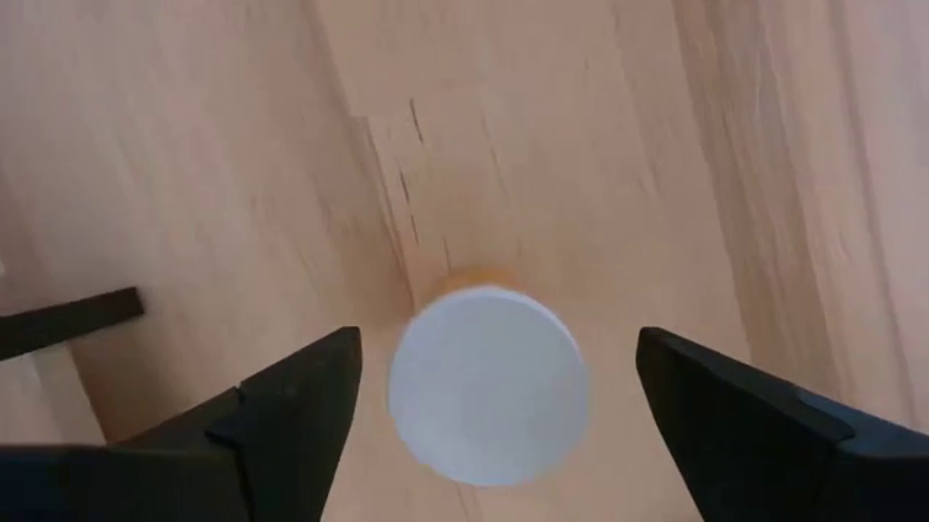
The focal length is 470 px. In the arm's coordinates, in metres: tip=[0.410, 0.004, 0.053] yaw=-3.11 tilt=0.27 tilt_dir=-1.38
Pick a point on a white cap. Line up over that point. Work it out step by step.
White cap: pixel (489, 383)
Spot straight below the gripper: (505, 344)
Offset right in the image ≈ -0.004 m
Offset up in the image ≈ -0.006 m
Image right, in the arm's axes = (cos(yaw), sin(yaw)) = (cos(-3.11), sin(-3.11)) = (-1.000, -0.032)
Image up, in the arm's axes = (-sin(yaw), cos(yaw)) = (0.032, -1.000)
Move = offset right * image right + offset up * image up = -0.004 * (-1.000, -0.032) + (-0.006) * (0.032, -1.000) = (0.004, 0.006) m
New position = tip + move = (0.410, 0.004) + (0.004, 0.006) = (0.414, 0.010) m
Length of the move = sqrt(0.004^2 + 0.006^2) = 0.007 m
Lined up already (within 0.02 m)? 0.007 < 0.02, so yes
